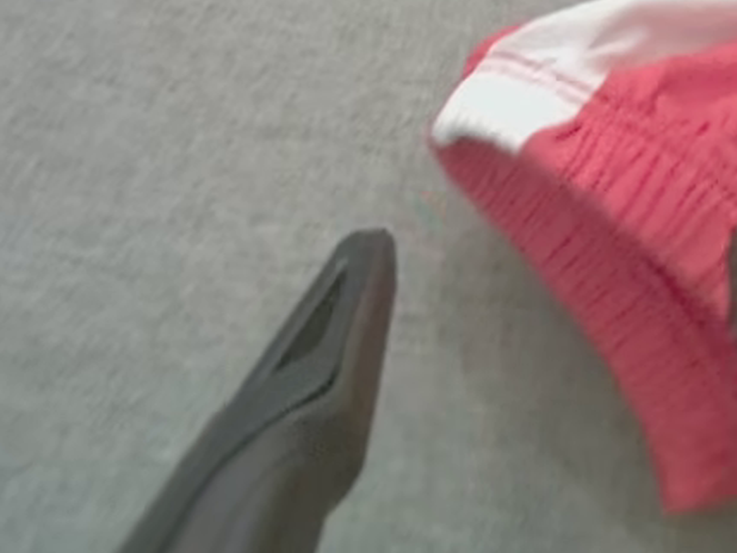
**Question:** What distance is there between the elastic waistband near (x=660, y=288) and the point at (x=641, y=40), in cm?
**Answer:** 4.5 cm

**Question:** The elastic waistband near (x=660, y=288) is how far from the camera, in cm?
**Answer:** 12.9 cm

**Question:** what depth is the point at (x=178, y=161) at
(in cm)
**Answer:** 16.0 cm

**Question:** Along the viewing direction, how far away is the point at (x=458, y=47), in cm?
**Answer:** 18.4 cm

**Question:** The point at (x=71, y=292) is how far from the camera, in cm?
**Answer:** 14.6 cm

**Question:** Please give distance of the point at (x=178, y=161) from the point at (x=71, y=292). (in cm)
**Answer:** 2.9 cm

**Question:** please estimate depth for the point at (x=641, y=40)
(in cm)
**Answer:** 13.9 cm

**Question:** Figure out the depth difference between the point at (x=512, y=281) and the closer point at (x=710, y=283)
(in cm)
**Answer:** 4.1 cm

